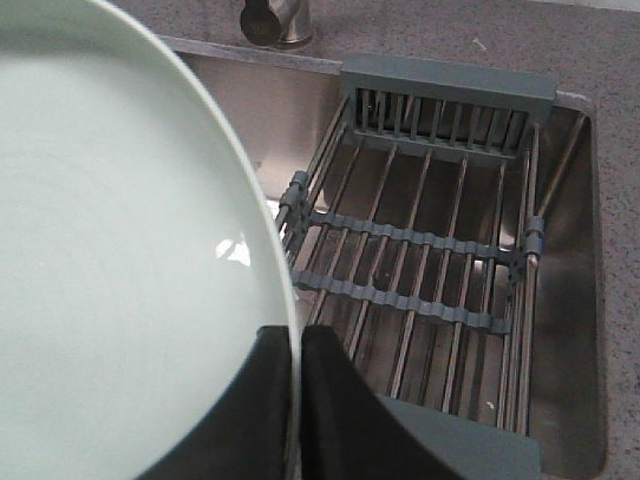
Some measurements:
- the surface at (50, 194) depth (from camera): 15 centimetres
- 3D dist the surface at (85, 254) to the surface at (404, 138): 47 centimetres
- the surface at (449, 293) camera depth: 48 centimetres
